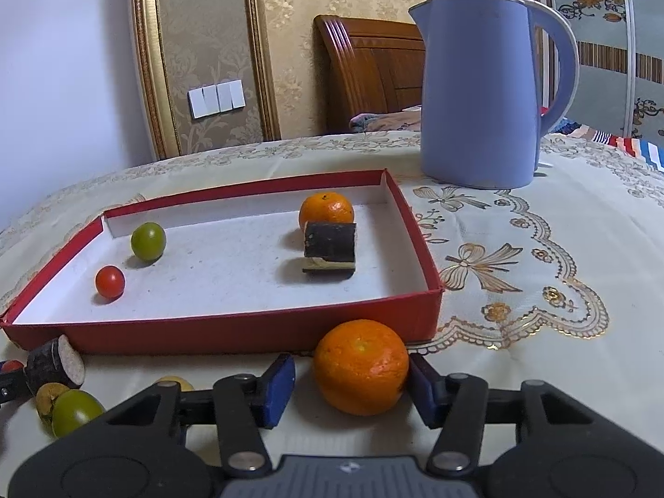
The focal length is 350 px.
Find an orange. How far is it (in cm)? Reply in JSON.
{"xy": [359, 358], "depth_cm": 12.4}
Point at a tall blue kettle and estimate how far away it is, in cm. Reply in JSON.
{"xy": [484, 124], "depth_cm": 33.0}
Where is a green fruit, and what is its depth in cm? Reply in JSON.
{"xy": [149, 238], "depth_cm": 26.6}
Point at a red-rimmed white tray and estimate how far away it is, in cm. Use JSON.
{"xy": [227, 286], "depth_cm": 23.7}
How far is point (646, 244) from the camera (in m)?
0.243
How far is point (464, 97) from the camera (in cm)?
32.6
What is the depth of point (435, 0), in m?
0.285
